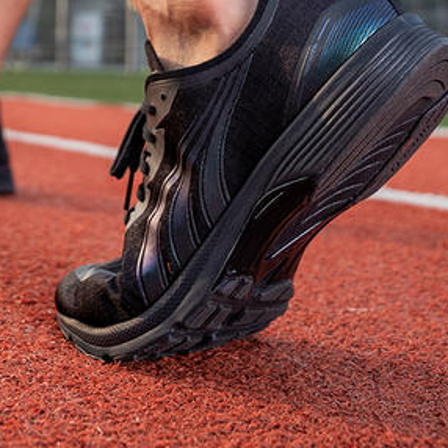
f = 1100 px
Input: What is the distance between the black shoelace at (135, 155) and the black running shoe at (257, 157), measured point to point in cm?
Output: I'd say 8.6 cm.
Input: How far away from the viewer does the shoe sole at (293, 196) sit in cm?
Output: Depth: 58.3 cm.
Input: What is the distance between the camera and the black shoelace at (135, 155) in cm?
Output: 64.6 cm from the camera.
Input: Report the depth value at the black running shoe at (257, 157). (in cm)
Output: Approximately 59.3 cm.
